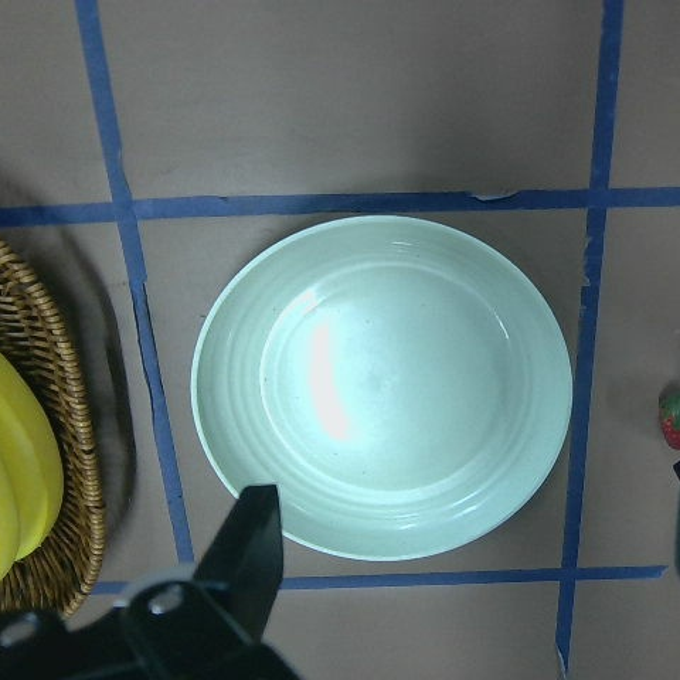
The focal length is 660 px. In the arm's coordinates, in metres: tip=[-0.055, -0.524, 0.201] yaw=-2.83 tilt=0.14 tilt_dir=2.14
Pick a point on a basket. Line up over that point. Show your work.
Basket: pixel (12, 308)
Where the gripper would land: (446, 287)
Offset right in the image ~ -0.220 m
Offset up in the image ~ -0.003 m
Image right, in the arm's axes = (cos(yaw), sin(yaw)) = (cos(-2.83), sin(-2.83)) = (-0.952, -0.307)
Image up, in the arm's axes = (-sin(yaw), cos(yaw)) = (0.307, -0.952)
Move = offset right * image right + offset up * image up = -0.220 * (-0.952, -0.307) + (-0.003) * (0.307, -0.952) = (0.209, 0.070) m
Target = tip + move = (-0.055, -0.524) + (0.209, 0.070) = (0.154, -0.454) m
Length of the move = sqrt(0.209**2 + 0.070**2) = 0.220 m
Lined up to begin with (within 0.02 m)? 0.220 >= 0.02, so no
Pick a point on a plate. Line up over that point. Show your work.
Plate: pixel (383, 364)
Where the gripper would land: (446, 287)
Offset right in the image ~ -0.035 m
Offset up in the image ~ -0.042 m
Image right, in the arm's axes = (cos(yaw), sin(yaw)) = (cos(-2.83), sin(-2.83)) = (-0.952, -0.307)
Image up, in the arm's axes = (-sin(yaw), cos(yaw)) = (0.307, -0.952)
Move = offset right * image right + offset up * image up = -0.035 * (-0.952, -0.307) + (-0.042) * (0.307, -0.952) = (0.020, 0.051) m
Target = tip + move = (-0.055, -0.524) + (0.020, 0.051) = (-0.035, -0.473) m
Length of the move = sqrt(0.020**2 + 0.051**2) = 0.055 m
Lined up to begin with (within 0.02 m)? 0.055 >= 0.02, so no
